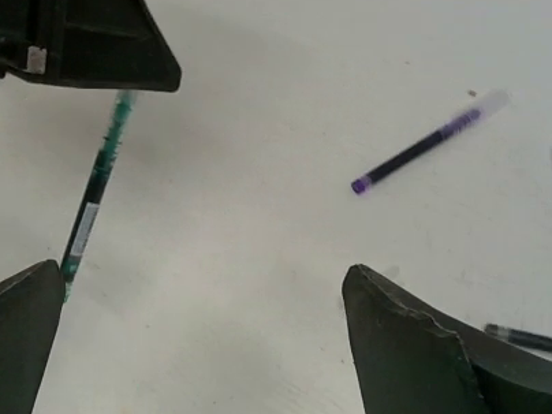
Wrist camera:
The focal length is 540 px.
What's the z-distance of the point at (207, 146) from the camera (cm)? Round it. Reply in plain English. The camera sees the point at (207, 146) at a depth of 41 cm.
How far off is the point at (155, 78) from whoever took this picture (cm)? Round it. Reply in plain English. In camera coordinates, the point at (155, 78) has a depth of 25 cm.
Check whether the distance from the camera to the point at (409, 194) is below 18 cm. nope
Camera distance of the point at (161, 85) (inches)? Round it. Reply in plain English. In this image, the depth of the point at (161, 85) is roughly 10 in.
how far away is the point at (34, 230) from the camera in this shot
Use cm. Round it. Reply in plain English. The depth of the point at (34, 230) is 37 cm.
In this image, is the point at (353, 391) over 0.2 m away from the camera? yep
